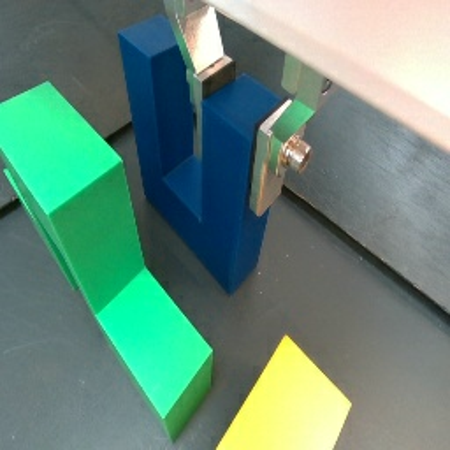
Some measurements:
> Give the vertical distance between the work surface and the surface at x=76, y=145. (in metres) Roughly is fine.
It's 0.10 metres up.
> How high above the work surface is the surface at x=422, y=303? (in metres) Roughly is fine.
It's 0.00 metres up.
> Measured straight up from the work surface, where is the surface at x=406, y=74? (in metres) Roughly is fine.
Its height is 0.14 metres.
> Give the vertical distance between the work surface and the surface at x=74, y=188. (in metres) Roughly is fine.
Its height is 0.10 metres.
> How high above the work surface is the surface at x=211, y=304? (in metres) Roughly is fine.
Its height is 0.00 metres.
